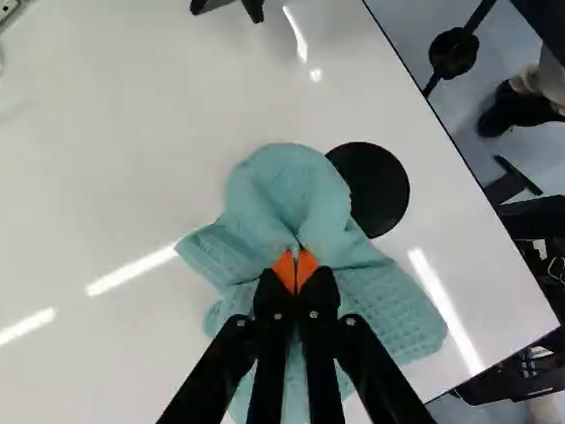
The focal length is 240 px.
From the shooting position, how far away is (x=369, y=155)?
0.220 metres

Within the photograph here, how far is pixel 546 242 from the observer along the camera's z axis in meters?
0.720

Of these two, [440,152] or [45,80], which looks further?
[45,80]

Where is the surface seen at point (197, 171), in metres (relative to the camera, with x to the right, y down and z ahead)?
(-0.081, -0.039, 0.235)

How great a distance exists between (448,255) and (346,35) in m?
0.230

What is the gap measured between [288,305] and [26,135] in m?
0.322

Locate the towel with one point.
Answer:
[287,183]

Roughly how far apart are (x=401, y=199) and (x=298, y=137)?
4.34 inches

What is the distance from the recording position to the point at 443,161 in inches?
8.48

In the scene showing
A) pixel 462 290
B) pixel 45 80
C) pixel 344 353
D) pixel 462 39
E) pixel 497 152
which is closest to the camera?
pixel 344 353

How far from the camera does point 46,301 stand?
0.235 metres

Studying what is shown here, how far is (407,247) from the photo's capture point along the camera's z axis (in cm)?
21.0

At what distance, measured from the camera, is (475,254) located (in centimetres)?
20.4

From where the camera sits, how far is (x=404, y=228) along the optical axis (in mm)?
212

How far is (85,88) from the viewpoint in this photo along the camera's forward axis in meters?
0.256

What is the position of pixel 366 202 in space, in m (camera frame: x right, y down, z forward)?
(0.076, -0.009, 0.215)

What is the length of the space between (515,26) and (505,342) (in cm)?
145.9

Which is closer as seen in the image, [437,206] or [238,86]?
[437,206]

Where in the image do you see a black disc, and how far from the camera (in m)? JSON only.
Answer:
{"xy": [373, 192], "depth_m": 0.216}
